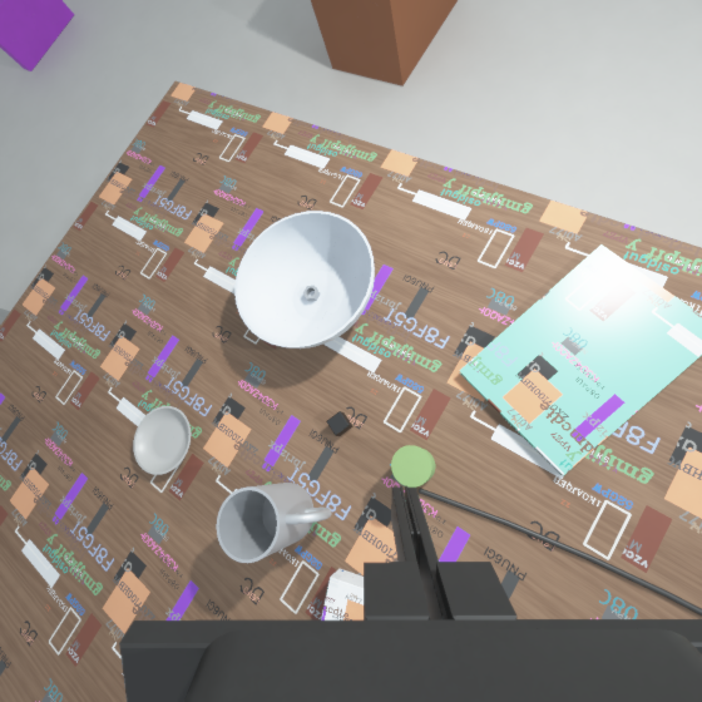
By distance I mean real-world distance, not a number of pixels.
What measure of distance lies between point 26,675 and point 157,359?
1.430ft

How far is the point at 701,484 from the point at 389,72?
1.470m

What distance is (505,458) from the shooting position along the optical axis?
1.411 ft

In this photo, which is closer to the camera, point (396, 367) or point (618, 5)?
point (396, 367)

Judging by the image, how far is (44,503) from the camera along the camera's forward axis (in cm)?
57.2

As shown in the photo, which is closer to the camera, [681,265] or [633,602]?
[633,602]

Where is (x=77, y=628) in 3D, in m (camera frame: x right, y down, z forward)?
(-0.355, 0.360, 0.507)

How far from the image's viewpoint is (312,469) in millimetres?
482

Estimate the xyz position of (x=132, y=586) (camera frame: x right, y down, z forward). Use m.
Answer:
(-0.281, 0.302, 0.503)

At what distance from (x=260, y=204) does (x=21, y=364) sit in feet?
1.584

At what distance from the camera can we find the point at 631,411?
0.400 meters

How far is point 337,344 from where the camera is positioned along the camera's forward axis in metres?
0.518

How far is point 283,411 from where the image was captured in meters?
0.512

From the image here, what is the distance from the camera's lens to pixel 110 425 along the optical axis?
0.578 metres

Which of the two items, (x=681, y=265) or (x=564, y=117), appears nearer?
(x=681, y=265)

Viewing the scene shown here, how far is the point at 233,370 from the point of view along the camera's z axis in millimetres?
549

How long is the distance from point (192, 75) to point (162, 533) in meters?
1.897
